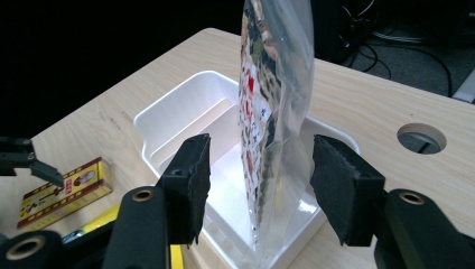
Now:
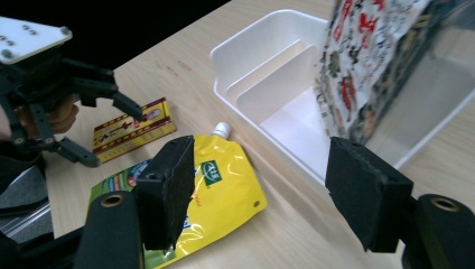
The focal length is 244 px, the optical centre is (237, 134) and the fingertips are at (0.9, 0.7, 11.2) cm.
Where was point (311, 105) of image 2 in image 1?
[239, 162]
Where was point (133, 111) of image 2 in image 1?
[54, 179]
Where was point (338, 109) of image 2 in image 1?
[249, 178]
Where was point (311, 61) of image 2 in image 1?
[236, 119]
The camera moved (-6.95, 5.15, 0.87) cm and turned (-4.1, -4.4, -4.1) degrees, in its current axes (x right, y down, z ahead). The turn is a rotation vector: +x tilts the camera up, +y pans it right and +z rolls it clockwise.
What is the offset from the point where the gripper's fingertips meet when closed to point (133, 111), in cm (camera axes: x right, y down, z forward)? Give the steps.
In image 1: (54, 179)
Lens distortion: small
Without the rotation = (54, 179) rotated by (4.1, 4.4, 4.1) degrees = (81, 148)
Shift in x = 81 - 133 = -52 px
Pixels from centre = 81 - 237 = -156 px
Depth = (focal length * move right - pixels from centre * move ahead) / shift = (244 * (-6.95) - (-156) * 0.87) / (-52) = (-1695.8 - (-135.72)) / (-52) = -1560.08 / (-52) = 30.0 cm
Right of the camera = (x - centre x) * depth / focal length = (133 - 237) * 30.0 / 244 = -12.8 cm
Down from the camera = (y - centre y) * depth / focal length = (111 - 134) * 30.0 / 244 = -2.8 cm
Offset = (right, down, depth) - fingertips = (-12.8, -2.8, 30.0) - (0.9, 0.7, 11.2) = (-13.7, -3.5, 18.8) cm
Between the fingers? no
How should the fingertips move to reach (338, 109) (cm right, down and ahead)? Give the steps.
In image 1: (249, 178)
Lens distortion: small
Without the rotation = (249, 178) rotated by (4.1, 4.4, 4.1) degrees = (265, 162)
Shift in x = 265 - 338 = -73 px
Pixels from centre = 265 - 237 = 28 px
Depth = (focal length * move right - pixels from centre * move ahead) / shift = (244 * (-6.95) - 28 * 0.87) / (-73) = (-1695.8 - 24.36) / (-73) = -1720.16 / (-73) = 23.6 cm
Right of the camera = (x - centre x) * depth / focal length = (338 - 237) * 23.6 / 244 = 9.8 cm
Down from the camera = (y - centre y) * depth / focal length = (109 - 134) * 23.6 / 244 = -2.4 cm
Offset = (right, down, depth) - fingertips = (9.8, -2.4, 23.6) - (0.9, 0.7, 11.2) = (8.9, -3.1, 12.4) cm
Between the fingers? no
